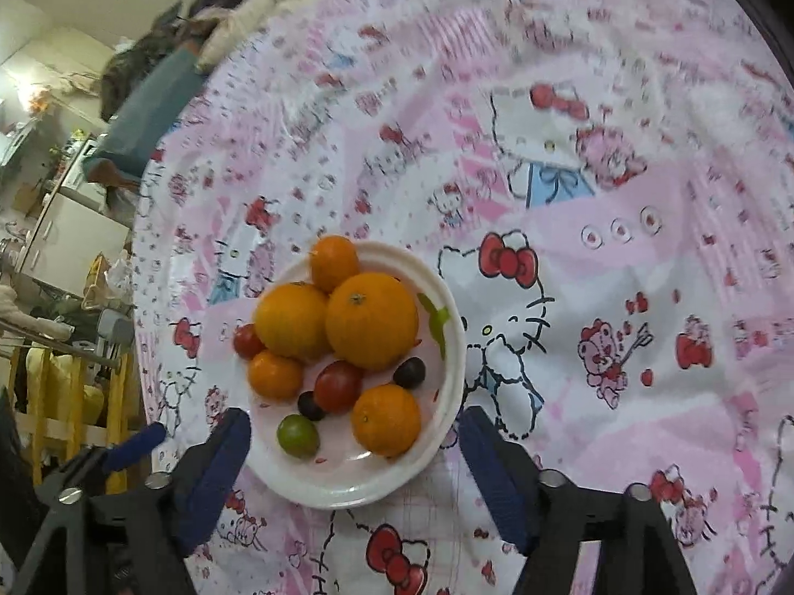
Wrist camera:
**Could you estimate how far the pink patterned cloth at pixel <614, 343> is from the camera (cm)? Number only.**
14.9

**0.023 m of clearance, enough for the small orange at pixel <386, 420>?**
no

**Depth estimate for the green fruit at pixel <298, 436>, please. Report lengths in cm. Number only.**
23.0

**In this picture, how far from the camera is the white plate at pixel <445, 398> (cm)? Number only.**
18.7

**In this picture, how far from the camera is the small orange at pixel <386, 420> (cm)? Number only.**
18.8

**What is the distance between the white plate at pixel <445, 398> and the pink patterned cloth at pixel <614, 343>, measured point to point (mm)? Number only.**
107

